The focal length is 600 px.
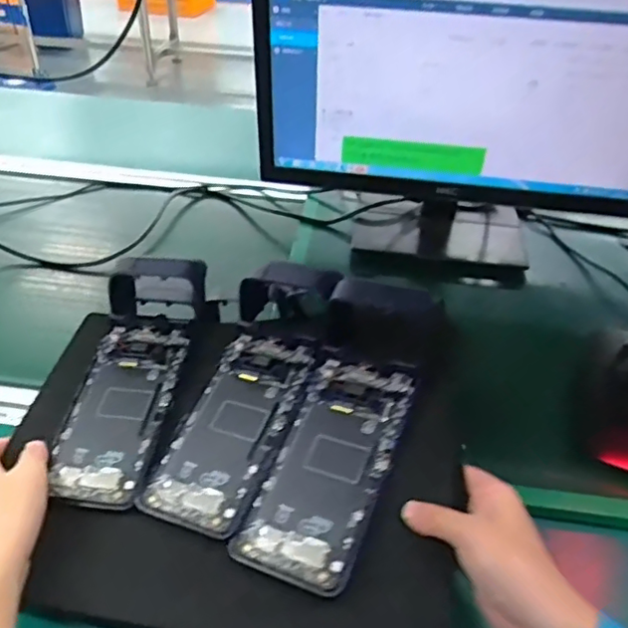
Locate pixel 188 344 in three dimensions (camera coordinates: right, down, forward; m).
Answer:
(-0.107, 0.026, 0.513)

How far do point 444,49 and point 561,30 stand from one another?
32.6 centimetres

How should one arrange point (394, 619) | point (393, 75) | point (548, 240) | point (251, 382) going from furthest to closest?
point (393, 75) > point (548, 240) > point (251, 382) > point (394, 619)

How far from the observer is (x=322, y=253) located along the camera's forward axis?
73.3cm

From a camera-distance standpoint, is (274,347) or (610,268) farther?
(610,268)

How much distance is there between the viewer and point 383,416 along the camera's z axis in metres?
0.425

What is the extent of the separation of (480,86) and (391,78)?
200 mm

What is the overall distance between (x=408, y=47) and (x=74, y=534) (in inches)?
36.42

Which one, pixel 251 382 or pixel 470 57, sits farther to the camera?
pixel 470 57

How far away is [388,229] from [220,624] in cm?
55.8

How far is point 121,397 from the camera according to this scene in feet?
1.582

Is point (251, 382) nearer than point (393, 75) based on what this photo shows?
Yes

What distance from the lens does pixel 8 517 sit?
38.5cm

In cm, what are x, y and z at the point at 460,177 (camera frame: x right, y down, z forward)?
(17.4, -16.2, 71.3)

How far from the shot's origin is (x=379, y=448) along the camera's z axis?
16.21 inches

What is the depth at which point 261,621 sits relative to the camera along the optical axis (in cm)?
36.2

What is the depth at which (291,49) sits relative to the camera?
1.971 ft

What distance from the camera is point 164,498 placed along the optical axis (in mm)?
420

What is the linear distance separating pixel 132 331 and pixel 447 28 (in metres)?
0.703

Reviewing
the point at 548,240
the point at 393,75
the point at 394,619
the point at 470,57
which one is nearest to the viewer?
the point at 394,619

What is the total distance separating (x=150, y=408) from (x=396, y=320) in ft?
0.670

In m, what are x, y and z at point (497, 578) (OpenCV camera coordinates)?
(0.103, 0.149, 0.344)

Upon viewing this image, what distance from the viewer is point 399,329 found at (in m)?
0.436
